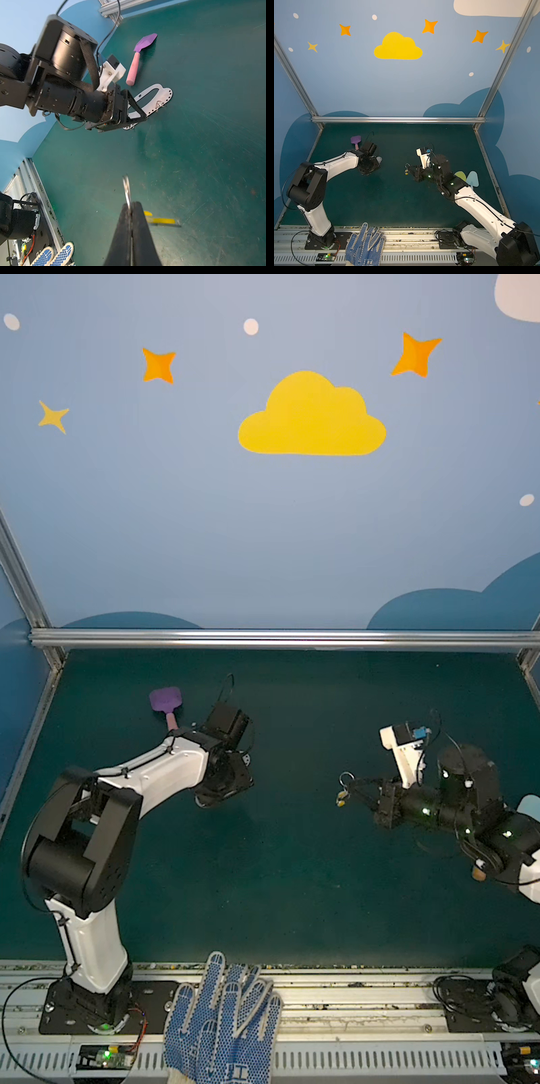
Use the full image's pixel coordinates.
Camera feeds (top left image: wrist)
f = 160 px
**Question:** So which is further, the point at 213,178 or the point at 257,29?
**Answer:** The point at 257,29.

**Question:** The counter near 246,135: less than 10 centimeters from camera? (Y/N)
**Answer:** N.

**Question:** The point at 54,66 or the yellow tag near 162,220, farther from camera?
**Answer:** The yellow tag near 162,220.

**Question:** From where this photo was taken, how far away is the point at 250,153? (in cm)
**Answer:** 24.9 centimeters.

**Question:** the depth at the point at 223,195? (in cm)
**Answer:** 24.9 centimeters.

